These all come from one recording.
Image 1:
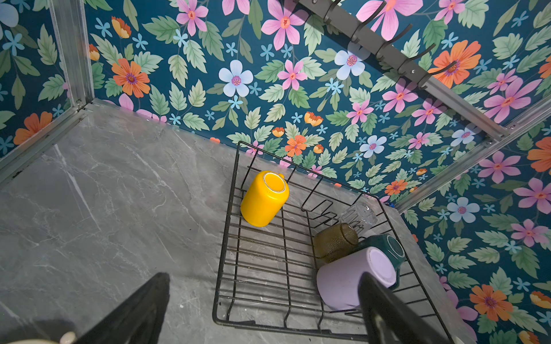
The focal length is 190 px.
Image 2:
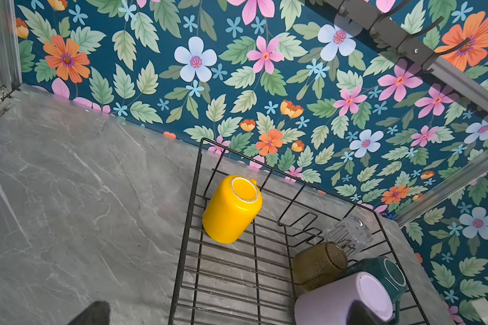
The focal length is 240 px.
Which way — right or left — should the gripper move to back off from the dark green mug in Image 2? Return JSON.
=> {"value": "left"}
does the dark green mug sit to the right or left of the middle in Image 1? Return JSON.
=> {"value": "right"}
